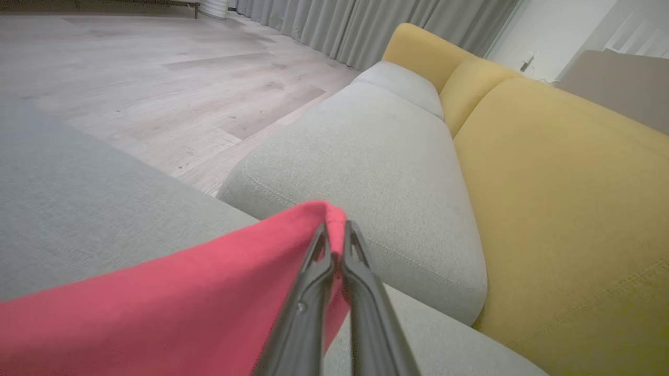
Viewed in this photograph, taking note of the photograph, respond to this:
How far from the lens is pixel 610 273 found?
1.116ft

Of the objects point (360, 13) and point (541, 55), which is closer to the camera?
point (541, 55)

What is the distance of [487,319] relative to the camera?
0.496 meters

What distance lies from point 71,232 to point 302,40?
3.730 m

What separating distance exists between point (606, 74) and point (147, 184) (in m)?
1.530

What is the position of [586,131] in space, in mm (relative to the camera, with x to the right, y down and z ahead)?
(527, -163, 515)

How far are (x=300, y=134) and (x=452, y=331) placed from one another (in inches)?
19.32

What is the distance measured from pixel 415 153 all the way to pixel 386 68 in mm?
1383

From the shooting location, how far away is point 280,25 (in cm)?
322.6

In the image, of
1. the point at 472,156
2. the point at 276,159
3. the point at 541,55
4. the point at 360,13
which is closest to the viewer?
the point at 276,159

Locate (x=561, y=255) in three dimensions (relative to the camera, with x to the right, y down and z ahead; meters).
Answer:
(0.378, 0.077, 0.417)

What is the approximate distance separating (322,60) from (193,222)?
3146mm

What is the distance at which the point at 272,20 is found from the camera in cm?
322.0

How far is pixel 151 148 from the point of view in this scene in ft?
3.007

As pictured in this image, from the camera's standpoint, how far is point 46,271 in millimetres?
200

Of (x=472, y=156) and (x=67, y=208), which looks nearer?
(x=67, y=208)

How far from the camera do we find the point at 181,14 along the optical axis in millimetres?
2288

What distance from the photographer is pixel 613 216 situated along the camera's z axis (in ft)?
1.197

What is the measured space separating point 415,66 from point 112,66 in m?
2.186

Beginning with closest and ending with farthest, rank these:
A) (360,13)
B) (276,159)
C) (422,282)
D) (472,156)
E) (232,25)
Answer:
(422,282) < (276,159) < (472,156) < (232,25) < (360,13)

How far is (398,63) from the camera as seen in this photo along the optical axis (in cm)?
232.5

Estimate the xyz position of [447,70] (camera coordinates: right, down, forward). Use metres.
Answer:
(0.980, -1.209, 2.205)
